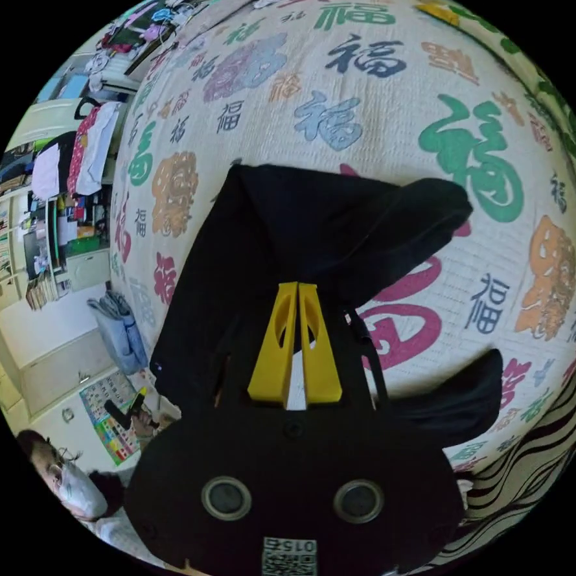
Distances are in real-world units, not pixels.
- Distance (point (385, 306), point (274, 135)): 0.212 m
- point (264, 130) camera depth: 0.161 m
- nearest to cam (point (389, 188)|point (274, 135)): point (389, 188)
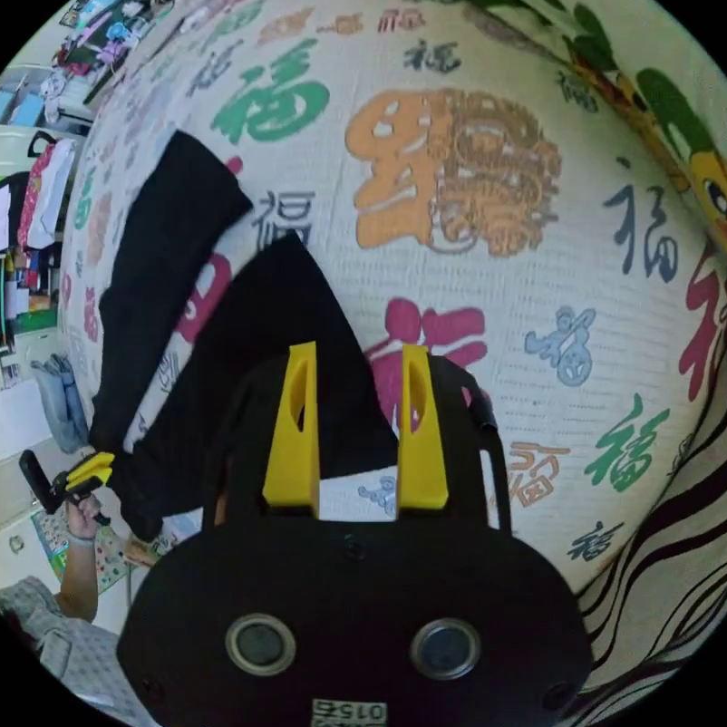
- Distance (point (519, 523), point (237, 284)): 0.328 m
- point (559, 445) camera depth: 0.160 m
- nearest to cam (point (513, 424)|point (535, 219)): point (535, 219)
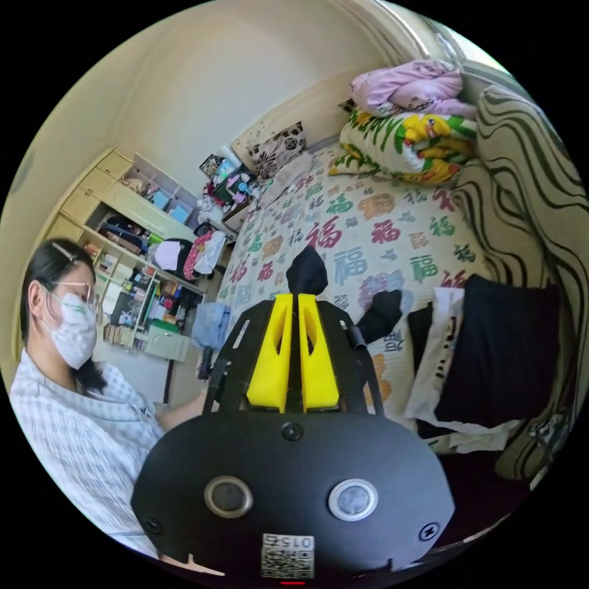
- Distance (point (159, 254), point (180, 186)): 1.099 m
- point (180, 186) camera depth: 1.690 m
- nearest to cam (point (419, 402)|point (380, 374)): point (419, 402)
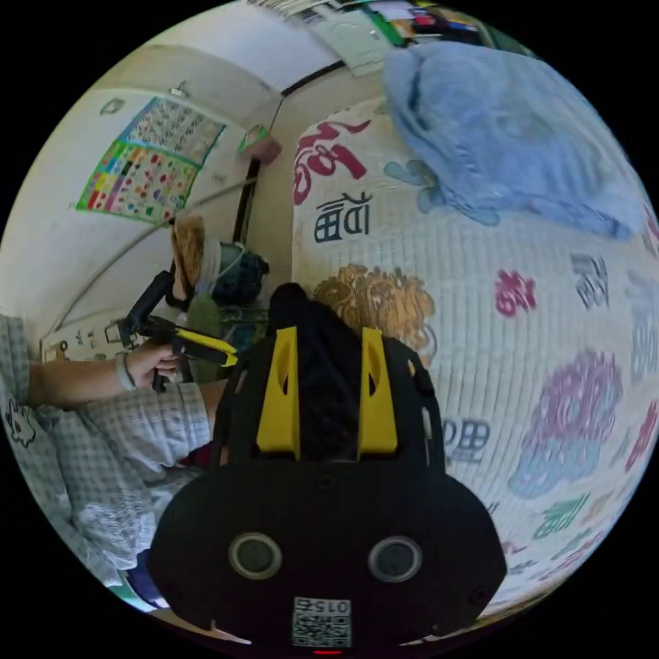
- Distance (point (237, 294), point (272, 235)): 0.361 m
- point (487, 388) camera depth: 0.137 m
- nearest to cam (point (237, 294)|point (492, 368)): point (492, 368)
